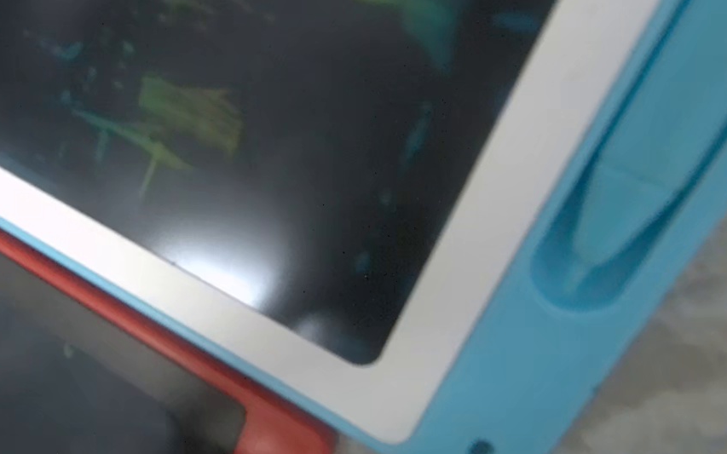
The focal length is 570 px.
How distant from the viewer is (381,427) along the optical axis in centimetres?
9.0

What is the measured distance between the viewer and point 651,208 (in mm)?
72

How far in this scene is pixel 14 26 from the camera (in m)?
0.078

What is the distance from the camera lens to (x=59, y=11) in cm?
7.6

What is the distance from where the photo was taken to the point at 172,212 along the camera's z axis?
0.274ft

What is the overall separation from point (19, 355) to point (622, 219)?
106 mm

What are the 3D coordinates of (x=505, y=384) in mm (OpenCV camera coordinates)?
(18, 20, 84)

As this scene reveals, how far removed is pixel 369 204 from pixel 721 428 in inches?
2.20

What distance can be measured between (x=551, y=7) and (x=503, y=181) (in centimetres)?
1.8

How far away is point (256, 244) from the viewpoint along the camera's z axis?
83 mm

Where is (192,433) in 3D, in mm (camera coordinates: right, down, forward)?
(-32, 36, 102)

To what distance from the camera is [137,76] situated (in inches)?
3.03

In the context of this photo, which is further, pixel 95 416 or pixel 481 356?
pixel 95 416

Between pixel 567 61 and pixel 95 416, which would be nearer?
pixel 567 61

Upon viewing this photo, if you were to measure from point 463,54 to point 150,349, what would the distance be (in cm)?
6.9

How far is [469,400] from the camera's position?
86 millimetres

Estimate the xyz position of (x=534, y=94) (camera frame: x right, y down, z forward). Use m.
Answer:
(0.018, -0.014, 0.069)

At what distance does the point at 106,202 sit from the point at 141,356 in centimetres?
2.9

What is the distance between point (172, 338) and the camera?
0.315ft

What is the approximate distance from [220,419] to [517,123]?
68mm

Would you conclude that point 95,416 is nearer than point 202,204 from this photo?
No
